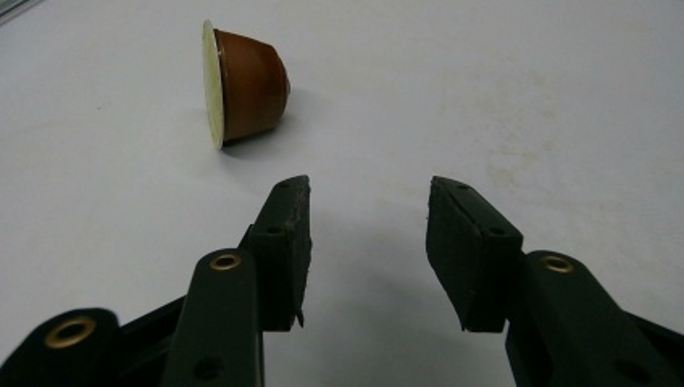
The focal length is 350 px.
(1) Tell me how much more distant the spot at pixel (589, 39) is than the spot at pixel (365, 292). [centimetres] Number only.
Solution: 8.1
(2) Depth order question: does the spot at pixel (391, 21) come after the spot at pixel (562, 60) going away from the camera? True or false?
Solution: true
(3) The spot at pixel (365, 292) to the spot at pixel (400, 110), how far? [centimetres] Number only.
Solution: 9.9
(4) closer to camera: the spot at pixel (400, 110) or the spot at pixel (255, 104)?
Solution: spot at pixel (255, 104)
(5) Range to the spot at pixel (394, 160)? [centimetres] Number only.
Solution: 16.7
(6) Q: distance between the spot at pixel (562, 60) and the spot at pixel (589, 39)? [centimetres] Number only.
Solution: 3.2
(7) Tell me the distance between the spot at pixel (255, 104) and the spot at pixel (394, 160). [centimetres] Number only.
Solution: 6.8
